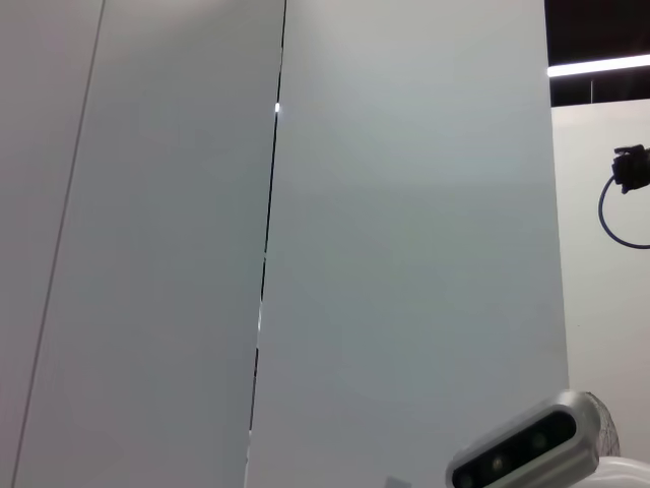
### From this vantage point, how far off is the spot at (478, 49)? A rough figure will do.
Approx. 898 millimeters.

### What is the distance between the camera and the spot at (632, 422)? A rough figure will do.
Approx. 2149 millimeters.

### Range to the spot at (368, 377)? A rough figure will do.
Approx. 801 millimeters.

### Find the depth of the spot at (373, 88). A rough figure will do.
Approx. 934 millimeters.

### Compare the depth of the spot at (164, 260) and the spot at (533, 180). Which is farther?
The spot at (533, 180).

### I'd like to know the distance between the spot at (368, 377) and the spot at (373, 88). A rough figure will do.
Approx. 429 millimeters.

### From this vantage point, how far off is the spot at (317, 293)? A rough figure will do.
Approx. 858 millimeters.

